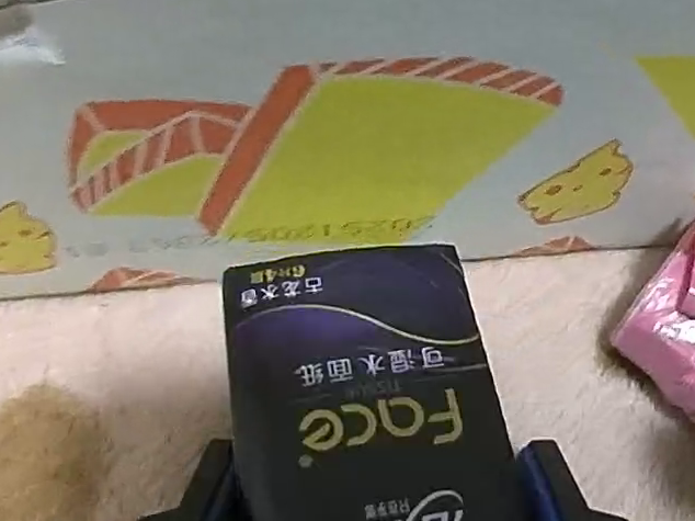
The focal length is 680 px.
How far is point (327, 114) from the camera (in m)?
0.114
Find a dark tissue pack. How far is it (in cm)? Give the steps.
Pixel: (377, 432)
Opposite edges: (233, 447), (500, 405)
Span in pixels = sqrt((500 - 233)^2 + (447 - 405)^2) = 270 px
Physical span ≈ 4.5 cm
Depth = focal length * physical span / span in pixels = 680 * 4.5 / 270 = 11.3 cm
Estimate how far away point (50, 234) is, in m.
0.134
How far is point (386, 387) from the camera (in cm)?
11.3
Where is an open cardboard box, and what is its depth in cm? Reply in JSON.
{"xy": [282, 29], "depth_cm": 9.6}
